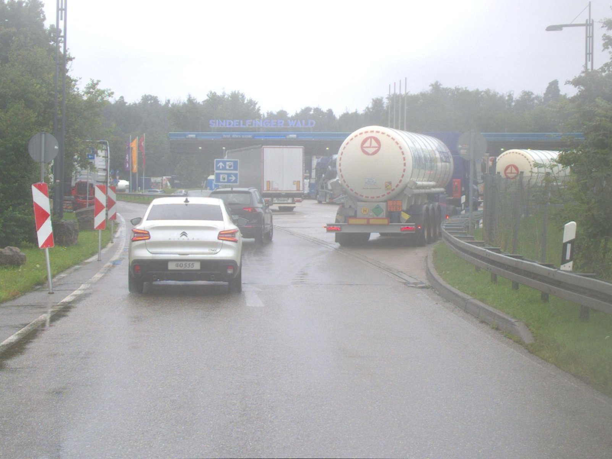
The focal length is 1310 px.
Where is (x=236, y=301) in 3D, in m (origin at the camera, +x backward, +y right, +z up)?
(-19.15, -1.01, -1.04)

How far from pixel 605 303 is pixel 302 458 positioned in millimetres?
7535

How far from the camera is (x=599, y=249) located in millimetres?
15978

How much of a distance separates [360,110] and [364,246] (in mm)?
3632

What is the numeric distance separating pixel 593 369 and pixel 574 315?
9.86ft

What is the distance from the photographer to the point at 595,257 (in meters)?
14.7

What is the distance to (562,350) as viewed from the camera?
44.4ft

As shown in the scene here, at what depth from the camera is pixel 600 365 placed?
12295mm

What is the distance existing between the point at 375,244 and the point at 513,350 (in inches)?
807

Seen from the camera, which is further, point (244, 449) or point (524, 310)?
point (524, 310)

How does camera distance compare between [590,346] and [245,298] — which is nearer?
[590,346]

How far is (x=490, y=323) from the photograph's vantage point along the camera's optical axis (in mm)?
16557

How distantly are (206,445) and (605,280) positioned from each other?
7.55m

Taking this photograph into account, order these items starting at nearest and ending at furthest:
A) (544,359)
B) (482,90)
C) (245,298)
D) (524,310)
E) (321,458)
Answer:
1. (321,458)
2. (544,359)
3. (524,310)
4. (245,298)
5. (482,90)

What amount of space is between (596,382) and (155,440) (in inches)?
195

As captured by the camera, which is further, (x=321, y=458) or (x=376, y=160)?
(x=376, y=160)

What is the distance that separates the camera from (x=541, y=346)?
14.1m

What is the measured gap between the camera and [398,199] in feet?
114

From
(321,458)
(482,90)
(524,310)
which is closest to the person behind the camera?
(321,458)

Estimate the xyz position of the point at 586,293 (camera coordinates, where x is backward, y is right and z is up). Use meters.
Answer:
(-14.67, 3.12, -0.71)

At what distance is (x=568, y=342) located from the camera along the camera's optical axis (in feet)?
45.2

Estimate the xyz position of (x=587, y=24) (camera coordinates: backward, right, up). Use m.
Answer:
(-55.22, 11.84, 8.55)

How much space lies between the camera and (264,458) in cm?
793
